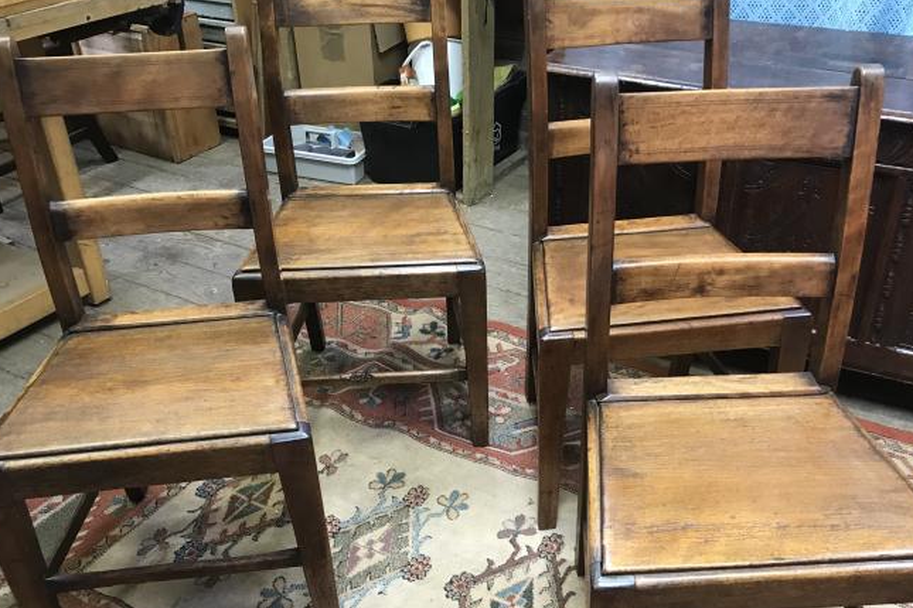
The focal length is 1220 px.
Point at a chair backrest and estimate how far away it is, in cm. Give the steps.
Location: (738, 142)
Opposite edges: (590, 252), (876, 139)
Size in pixels = √((876 − 590)² + (252 − 139)²) = 308 px
Actual size ≈ 42.8 cm
Depth = focal length × actual size / size in pixels = 1220 × 42.8 / 308 = 169.5 cm
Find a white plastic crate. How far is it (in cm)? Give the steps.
Location: (320, 160)
Opposite edges: (262, 147), (364, 167)
Size in pixels = √((364 − 262)² + (167 − 147)²) = 104 px
Actual size ≈ 28.1 cm
Depth = focal length × actual size / size in pixels = 1220 × 28.1 / 104 = 329.6 cm
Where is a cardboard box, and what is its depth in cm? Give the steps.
Location: (156, 125)
Opposite edges: (130, 30), (179, 161)
Size in pixels = √((179 − 130)² + (161 − 30)²) = 140 px
Actual size ≈ 39.9 cm
Depth = focal length × actual size / size in pixels = 1220 × 39.9 / 140 = 347.7 cm
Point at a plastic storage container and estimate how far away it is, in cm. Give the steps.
Location: (421, 140)
Opposite edges: (365, 166), (521, 110)
Size in pixels = √((521 − 365)² + (166 − 110)²) = 166 px
Actual size ≈ 43.1 cm
Depth = focal length × actual size / size in pixels = 1220 × 43.1 / 166 = 316.8 cm
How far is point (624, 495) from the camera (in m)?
1.666
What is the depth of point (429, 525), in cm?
215.6
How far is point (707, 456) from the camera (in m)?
1.715
